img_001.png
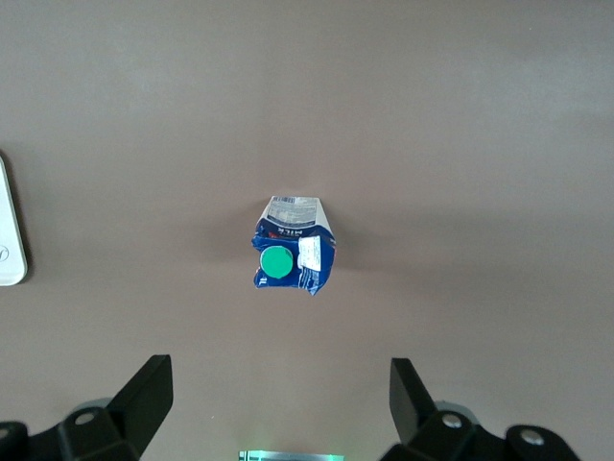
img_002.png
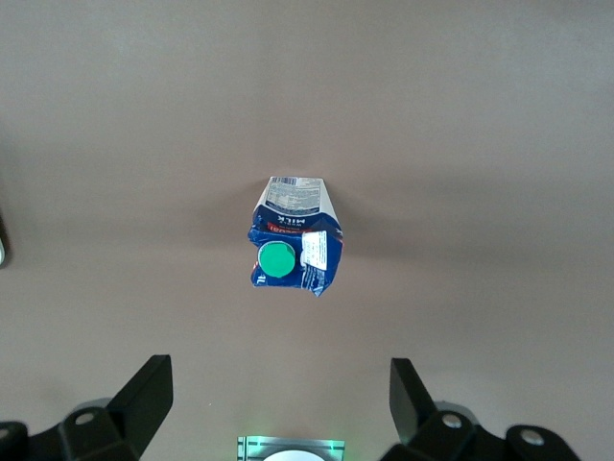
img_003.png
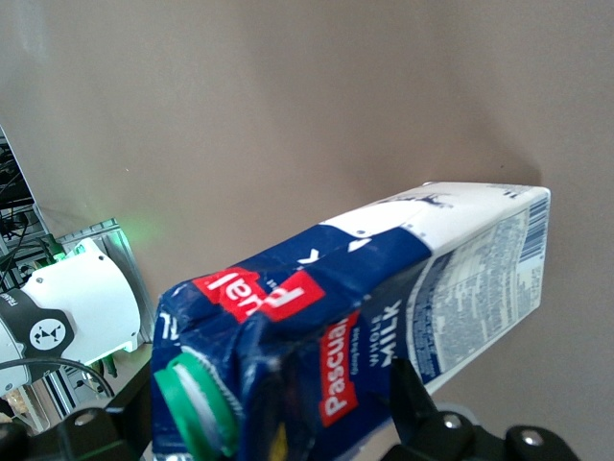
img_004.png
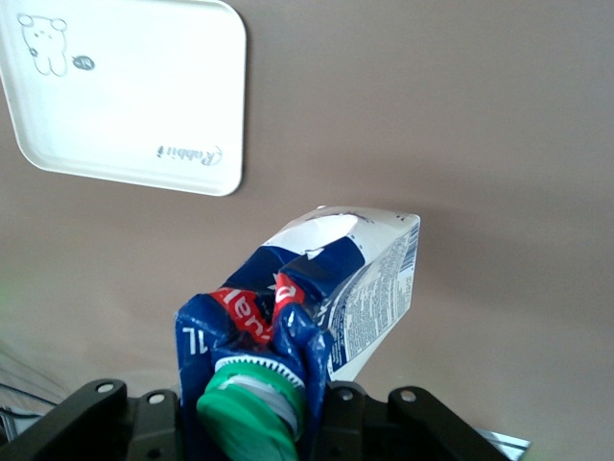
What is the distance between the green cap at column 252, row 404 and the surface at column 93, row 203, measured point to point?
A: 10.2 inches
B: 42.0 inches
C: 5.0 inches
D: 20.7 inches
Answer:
D
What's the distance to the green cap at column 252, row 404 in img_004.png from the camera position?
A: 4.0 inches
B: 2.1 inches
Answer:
A
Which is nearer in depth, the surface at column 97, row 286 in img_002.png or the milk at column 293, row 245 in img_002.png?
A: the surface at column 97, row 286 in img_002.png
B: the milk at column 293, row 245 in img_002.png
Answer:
B
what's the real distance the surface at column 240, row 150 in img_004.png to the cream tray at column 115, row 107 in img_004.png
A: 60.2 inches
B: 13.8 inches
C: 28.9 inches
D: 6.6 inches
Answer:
D
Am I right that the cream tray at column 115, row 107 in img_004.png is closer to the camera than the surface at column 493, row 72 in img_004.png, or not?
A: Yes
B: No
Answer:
B
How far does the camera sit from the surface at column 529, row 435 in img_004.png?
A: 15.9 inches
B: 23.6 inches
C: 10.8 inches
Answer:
B
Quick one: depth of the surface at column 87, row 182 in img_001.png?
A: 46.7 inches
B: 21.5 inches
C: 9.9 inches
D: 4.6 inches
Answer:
B
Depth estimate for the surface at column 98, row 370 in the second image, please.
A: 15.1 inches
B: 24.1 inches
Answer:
B
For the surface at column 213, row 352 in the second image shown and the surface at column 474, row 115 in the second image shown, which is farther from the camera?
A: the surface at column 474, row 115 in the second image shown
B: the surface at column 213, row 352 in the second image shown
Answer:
B
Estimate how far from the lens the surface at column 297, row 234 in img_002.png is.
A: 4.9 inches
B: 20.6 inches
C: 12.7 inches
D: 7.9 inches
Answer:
C
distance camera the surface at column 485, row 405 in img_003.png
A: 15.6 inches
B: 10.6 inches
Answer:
B
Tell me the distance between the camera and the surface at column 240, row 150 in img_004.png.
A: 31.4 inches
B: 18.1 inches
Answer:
B
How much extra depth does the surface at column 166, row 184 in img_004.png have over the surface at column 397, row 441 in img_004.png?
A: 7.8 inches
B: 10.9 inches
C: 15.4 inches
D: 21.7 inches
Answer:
C
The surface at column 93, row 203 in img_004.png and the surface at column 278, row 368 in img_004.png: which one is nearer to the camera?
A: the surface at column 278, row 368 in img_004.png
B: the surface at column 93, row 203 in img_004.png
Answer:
A
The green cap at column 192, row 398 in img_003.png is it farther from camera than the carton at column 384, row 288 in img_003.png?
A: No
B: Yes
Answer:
A
